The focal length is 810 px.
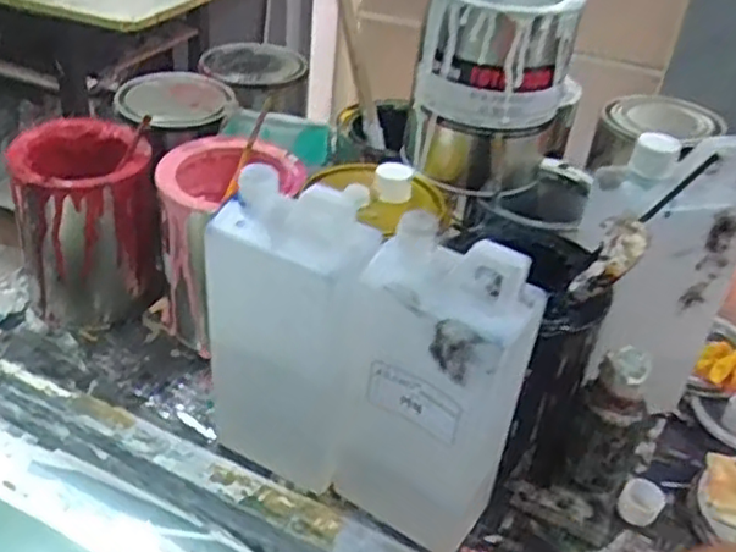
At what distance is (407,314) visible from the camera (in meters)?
0.45

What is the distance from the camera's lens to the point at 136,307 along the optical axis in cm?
69.1

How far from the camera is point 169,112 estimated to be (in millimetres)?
694

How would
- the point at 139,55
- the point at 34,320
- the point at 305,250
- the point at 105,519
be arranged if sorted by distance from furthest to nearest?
the point at 139,55 > the point at 34,320 > the point at 105,519 > the point at 305,250

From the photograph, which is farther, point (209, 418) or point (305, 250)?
point (209, 418)

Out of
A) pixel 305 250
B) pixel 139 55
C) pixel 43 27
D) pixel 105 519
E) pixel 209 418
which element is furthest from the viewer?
pixel 139 55

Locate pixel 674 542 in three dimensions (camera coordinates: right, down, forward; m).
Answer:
(0.208, 0.181, 0.562)

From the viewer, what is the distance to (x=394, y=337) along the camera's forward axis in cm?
46.1

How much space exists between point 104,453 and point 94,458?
0.01 metres

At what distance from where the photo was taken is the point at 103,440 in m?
0.53

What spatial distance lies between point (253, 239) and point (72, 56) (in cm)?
130.0

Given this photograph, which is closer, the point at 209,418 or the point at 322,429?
the point at 322,429

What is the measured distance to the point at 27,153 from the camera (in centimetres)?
63.6

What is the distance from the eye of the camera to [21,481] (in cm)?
53.2

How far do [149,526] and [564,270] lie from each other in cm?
32.3

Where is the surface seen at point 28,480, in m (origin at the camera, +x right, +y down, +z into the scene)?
(-0.227, 0.137, 0.534)

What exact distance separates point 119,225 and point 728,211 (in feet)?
1.45

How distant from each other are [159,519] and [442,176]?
321mm

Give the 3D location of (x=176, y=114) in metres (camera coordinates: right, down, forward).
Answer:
(-0.165, -0.139, 0.694)

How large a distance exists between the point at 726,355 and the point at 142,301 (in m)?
0.49

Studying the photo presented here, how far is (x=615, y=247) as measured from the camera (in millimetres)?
491

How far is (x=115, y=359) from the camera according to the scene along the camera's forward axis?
0.65 meters

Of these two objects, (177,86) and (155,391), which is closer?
(155,391)
